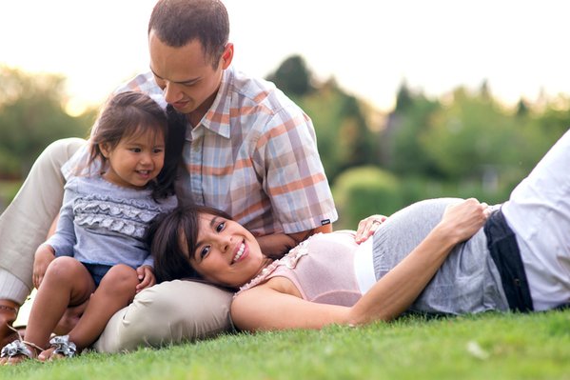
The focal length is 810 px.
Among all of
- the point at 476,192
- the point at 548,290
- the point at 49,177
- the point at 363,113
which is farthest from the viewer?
the point at 363,113

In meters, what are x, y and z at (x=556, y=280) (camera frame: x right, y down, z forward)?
(1.30, 0.43, 3.88)

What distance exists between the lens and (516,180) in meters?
28.1

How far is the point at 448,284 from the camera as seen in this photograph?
4141 mm

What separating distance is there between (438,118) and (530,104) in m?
9.02

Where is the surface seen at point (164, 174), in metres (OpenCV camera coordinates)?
(-0.82, -0.10, 5.48)

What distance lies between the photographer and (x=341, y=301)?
4512mm

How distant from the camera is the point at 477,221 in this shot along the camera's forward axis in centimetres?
413

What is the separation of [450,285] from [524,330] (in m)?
0.82

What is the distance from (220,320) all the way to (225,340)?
0.46 metres

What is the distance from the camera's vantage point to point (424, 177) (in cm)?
5294

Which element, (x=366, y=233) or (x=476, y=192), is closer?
(x=366, y=233)

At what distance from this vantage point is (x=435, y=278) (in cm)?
416

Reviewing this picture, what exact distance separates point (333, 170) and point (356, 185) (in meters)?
20.8

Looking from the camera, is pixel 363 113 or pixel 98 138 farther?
pixel 363 113

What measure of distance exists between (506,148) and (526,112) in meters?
11.4

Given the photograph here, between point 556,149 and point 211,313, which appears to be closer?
point 556,149

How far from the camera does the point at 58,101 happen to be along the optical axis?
4465 centimetres

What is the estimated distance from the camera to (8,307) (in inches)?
224

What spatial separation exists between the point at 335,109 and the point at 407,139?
17.4 feet

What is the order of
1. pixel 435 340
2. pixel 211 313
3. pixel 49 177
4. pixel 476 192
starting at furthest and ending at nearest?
1. pixel 476 192
2. pixel 49 177
3. pixel 211 313
4. pixel 435 340

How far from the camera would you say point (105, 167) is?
5535 millimetres

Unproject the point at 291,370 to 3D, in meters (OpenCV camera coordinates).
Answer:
(0.02, 0.66, 2.99)
